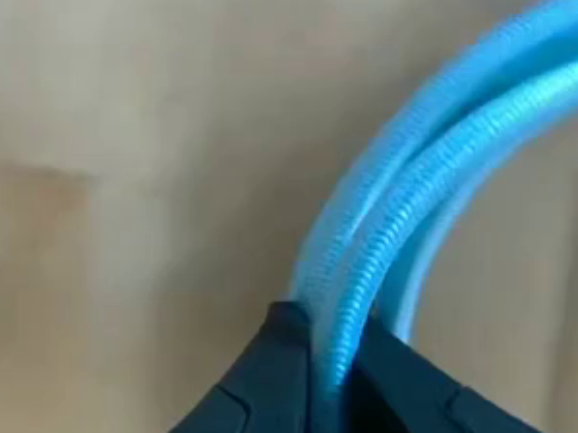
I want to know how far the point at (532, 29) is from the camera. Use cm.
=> 9.4 cm
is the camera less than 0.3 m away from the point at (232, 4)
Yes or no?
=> yes
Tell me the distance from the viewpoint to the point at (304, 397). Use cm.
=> 7.5 cm
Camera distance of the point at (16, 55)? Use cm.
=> 10.4 cm
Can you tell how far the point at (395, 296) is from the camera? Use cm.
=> 9.9 cm
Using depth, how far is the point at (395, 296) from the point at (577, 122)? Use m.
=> 0.045 m
